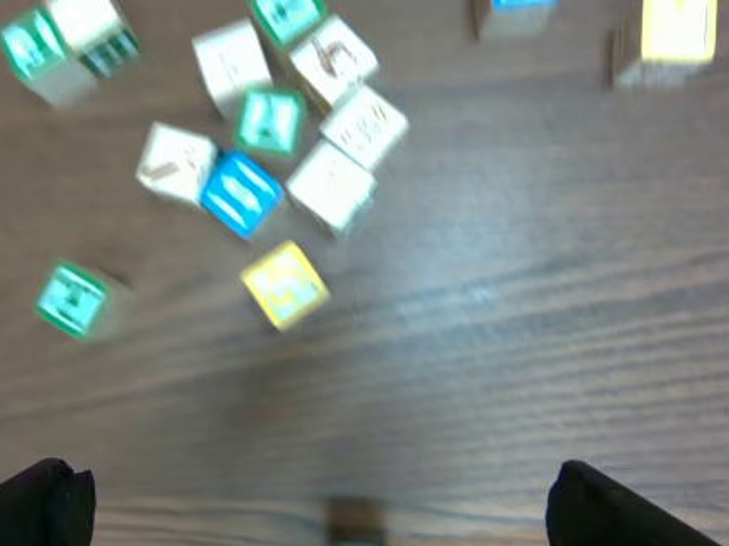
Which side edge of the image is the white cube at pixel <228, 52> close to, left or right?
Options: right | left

left

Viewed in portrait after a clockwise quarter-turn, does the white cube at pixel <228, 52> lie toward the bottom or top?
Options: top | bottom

top

